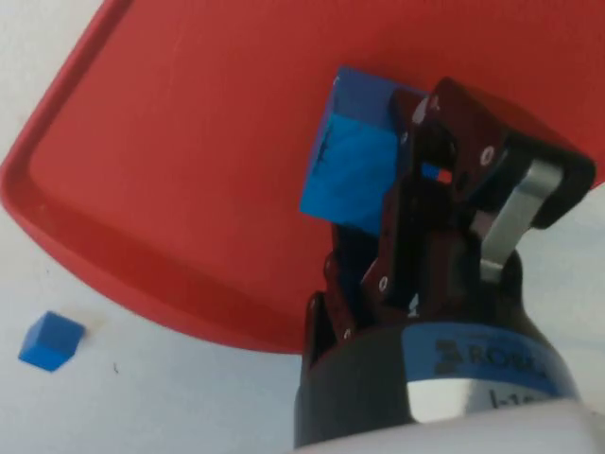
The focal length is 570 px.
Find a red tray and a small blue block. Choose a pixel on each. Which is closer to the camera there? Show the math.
Red tray: pixel (189, 142), depth ≈ 31.3 cm
Small blue block: pixel (52, 340), depth ≈ 40.9 cm
Depths: 31.3 < 40.9
Answer: red tray
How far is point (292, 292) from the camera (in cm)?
40.6
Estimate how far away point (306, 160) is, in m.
0.32
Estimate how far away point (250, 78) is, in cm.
28.6
